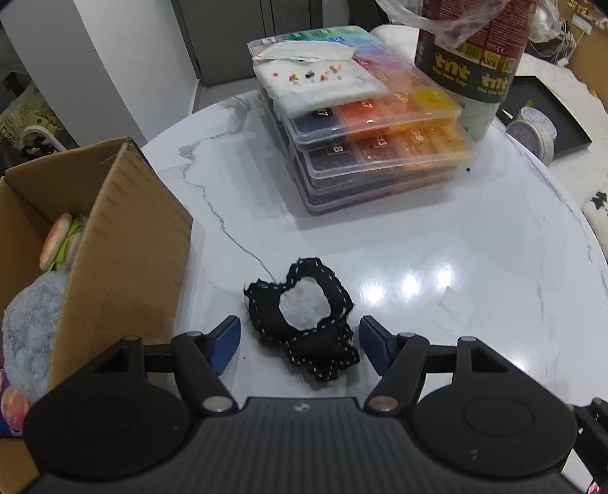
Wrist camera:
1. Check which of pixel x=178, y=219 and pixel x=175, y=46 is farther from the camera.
pixel x=175, y=46
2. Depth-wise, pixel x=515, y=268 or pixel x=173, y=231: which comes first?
pixel x=173, y=231
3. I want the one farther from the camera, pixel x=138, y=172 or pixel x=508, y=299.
pixel x=508, y=299
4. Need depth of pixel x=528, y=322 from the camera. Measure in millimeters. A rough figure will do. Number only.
153
